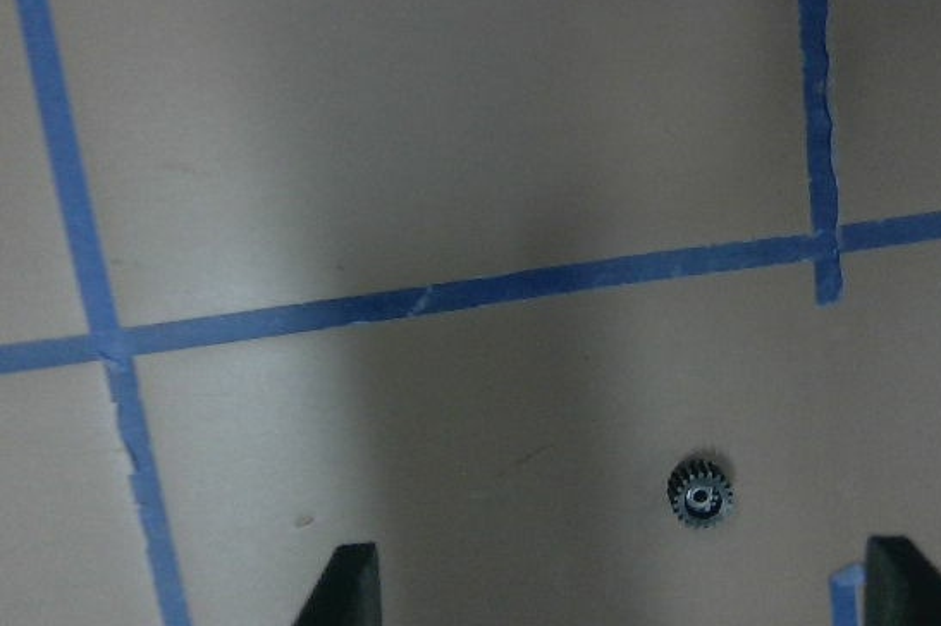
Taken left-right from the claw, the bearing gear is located 39 millimeters to the right.
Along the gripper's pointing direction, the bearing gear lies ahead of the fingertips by 123 millimeters.
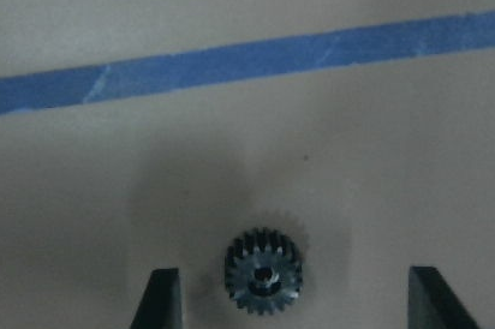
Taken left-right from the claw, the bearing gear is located 8 millimeters to the left.
